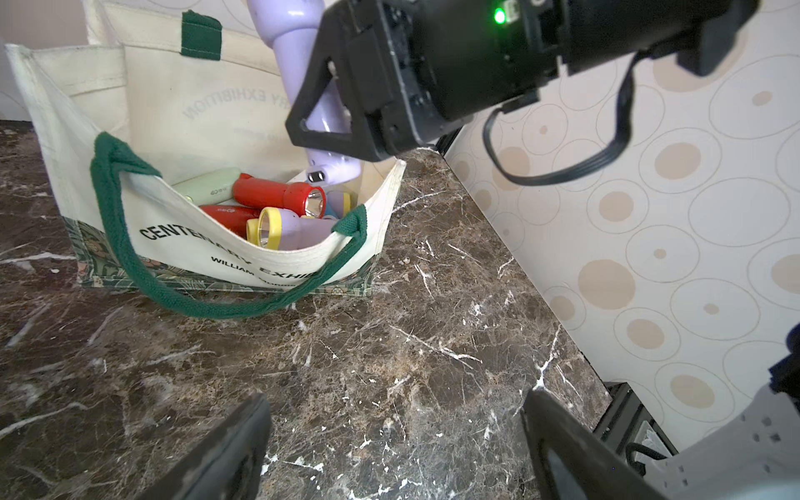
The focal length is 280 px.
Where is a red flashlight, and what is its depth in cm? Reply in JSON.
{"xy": [259, 193], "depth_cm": 34.5}
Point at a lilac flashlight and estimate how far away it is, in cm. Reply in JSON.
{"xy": [284, 19], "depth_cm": 16.0}
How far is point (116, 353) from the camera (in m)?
0.286
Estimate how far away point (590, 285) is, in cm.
63.4
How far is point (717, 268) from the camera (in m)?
0.479
